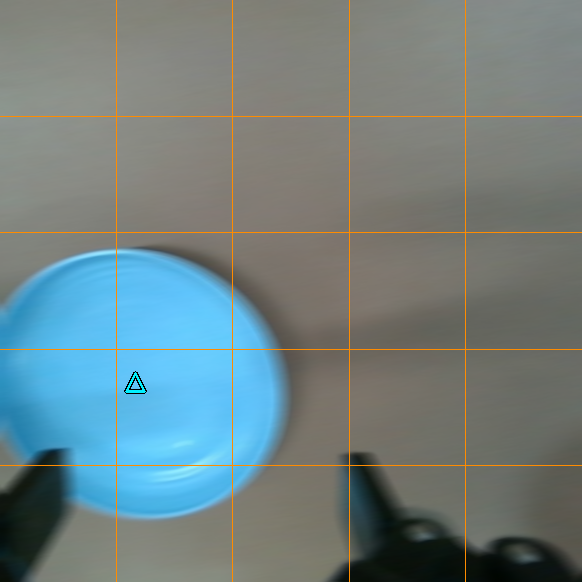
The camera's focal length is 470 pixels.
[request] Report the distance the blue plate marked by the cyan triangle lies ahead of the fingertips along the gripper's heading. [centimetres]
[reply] Along where the gripper points, the separation between its tips and the blue plate marked by the cyan triangle is 16.8 centimeters.
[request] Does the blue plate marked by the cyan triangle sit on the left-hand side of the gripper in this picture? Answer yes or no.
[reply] Yes.
